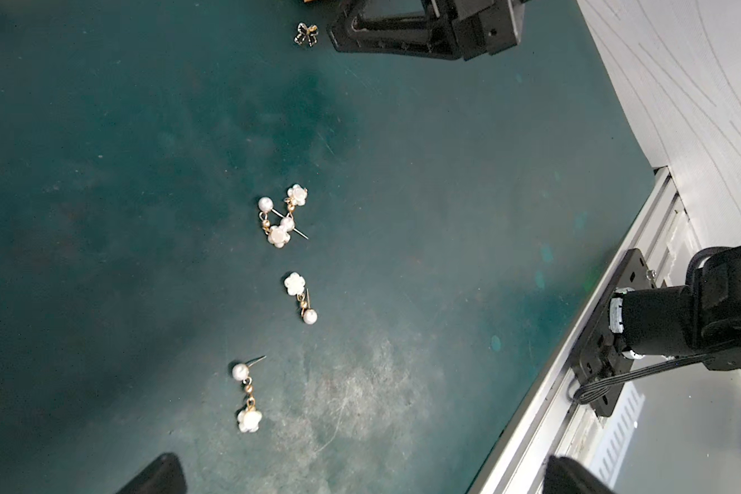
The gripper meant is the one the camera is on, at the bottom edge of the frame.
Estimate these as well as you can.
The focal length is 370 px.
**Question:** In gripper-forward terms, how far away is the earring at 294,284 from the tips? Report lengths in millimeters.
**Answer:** 126 millimeters.

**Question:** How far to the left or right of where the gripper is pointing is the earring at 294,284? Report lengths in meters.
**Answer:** Around 0.042 meters to the left.

